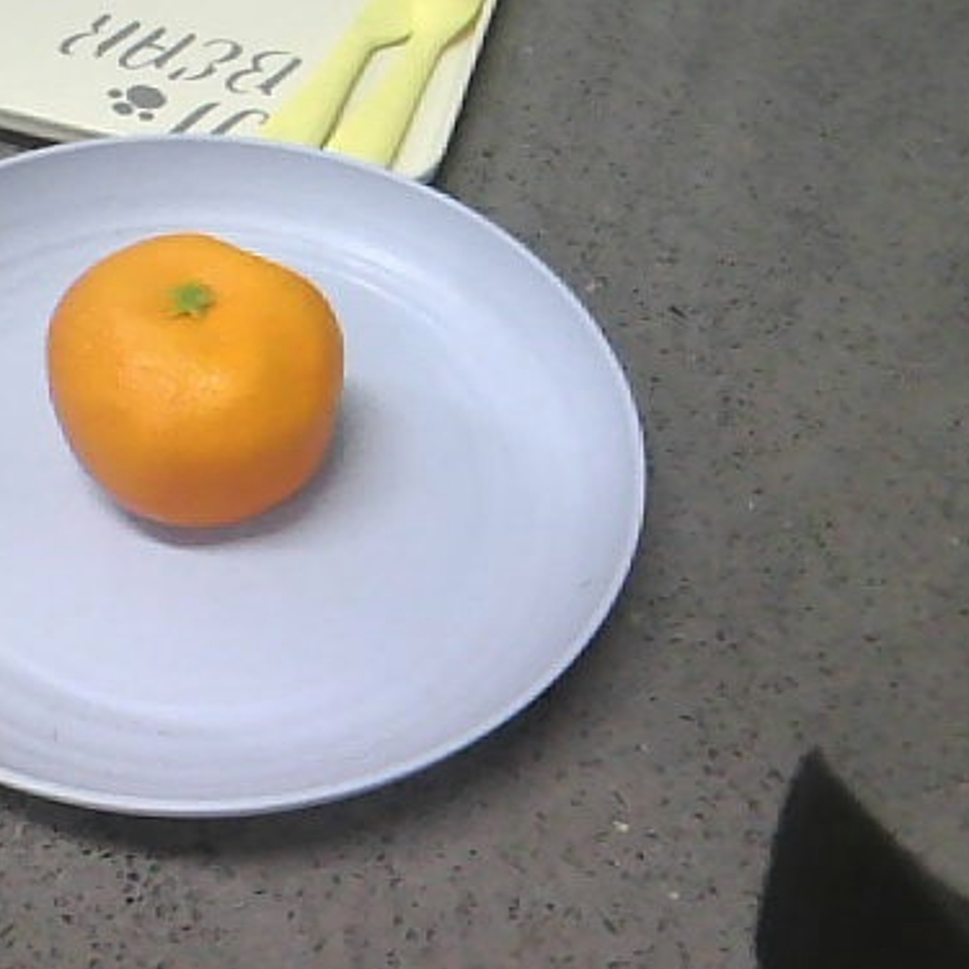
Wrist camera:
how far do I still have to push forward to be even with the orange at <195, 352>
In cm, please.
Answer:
20 centimetres.
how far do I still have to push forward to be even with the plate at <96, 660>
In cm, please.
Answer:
18 centimetres.
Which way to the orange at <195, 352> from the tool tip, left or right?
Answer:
Left.
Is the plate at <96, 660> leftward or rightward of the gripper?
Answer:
Left.
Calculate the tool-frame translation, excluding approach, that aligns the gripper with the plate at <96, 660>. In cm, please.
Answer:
Left: 6 centimetres, then down: 6 centimetres.
